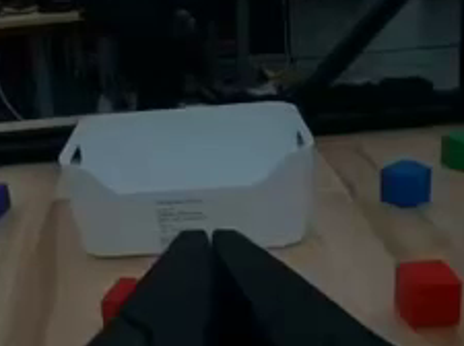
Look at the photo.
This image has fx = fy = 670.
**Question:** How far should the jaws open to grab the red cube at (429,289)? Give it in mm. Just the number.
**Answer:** 36

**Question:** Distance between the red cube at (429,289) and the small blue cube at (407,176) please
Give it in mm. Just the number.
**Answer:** 180

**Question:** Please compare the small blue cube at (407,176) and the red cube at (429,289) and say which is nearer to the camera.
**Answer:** red cube

